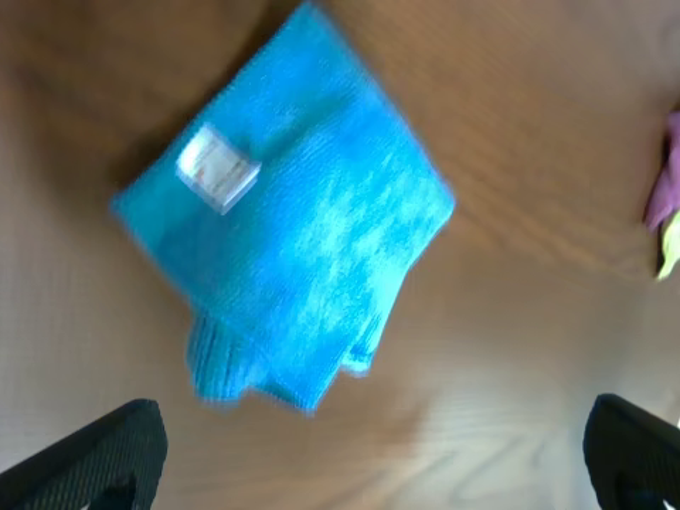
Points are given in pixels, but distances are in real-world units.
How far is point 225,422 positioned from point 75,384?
7.8cm

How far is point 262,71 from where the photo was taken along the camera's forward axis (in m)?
0.196

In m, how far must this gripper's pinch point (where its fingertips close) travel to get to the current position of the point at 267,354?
0.100

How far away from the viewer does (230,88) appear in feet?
0.636

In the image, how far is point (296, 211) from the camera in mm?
192

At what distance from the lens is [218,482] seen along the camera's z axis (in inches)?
10.00

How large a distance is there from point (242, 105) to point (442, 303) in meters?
0.206

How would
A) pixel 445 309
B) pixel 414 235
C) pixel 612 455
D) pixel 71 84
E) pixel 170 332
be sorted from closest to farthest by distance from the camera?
pixel 612 455
pixel 71 84
pixel 170 332
pixel 414 235
pixel 445 309

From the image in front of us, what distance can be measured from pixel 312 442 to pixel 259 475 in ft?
0.119

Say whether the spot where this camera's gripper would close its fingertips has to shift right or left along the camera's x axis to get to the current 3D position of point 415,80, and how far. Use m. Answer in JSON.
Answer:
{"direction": "right", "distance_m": 0.041}

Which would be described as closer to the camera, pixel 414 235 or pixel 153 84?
pixel 153 84

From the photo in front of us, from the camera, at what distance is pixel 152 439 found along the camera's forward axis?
94 mm

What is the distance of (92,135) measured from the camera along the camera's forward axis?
0.184m

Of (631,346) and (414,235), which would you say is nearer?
(414,235)

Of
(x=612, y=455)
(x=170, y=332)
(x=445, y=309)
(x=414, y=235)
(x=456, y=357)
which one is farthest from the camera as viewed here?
(x=456, y=357)

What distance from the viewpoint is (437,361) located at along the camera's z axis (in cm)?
34.5

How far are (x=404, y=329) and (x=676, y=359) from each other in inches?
27.10

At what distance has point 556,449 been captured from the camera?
1.698 feet

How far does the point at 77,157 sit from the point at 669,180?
58.5cm

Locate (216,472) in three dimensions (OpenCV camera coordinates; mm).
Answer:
(-67, 118, 251)

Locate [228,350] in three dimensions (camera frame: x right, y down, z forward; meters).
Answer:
(-0.042, 0.037, 0.179)

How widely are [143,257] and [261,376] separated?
0.241 feet

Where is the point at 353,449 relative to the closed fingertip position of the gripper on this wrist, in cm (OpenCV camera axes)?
(0.5, 9.9, 21.8)

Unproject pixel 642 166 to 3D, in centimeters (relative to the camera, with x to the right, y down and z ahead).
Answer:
(33.9, -9.9, 49.3)

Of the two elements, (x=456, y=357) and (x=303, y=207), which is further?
(x=456, y=357)

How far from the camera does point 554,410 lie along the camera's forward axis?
19.36 inches

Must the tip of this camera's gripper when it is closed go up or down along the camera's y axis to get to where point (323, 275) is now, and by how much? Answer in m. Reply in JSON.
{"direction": "up", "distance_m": 0.025}
